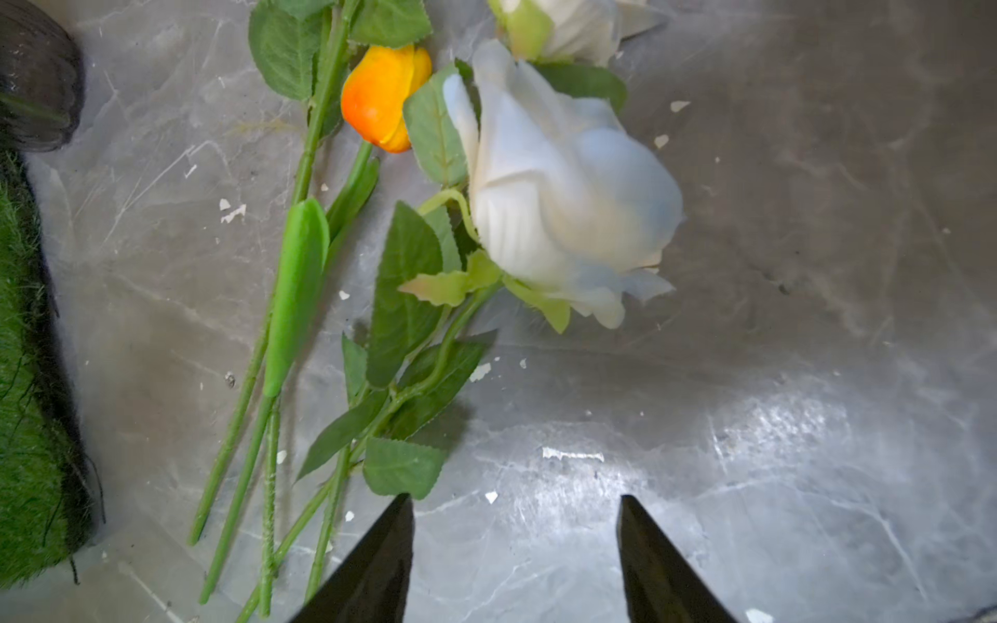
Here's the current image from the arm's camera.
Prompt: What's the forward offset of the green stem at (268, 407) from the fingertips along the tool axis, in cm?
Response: about 9.5cm

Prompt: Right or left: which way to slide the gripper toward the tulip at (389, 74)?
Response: left

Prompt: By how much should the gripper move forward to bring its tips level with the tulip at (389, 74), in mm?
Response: about 110mm

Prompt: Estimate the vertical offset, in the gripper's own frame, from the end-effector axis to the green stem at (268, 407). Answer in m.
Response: down: 0.049m

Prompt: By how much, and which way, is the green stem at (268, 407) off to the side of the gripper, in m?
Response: left: 0.142m

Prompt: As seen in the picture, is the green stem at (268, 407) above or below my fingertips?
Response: above

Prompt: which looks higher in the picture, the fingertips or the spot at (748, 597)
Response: the fingertips

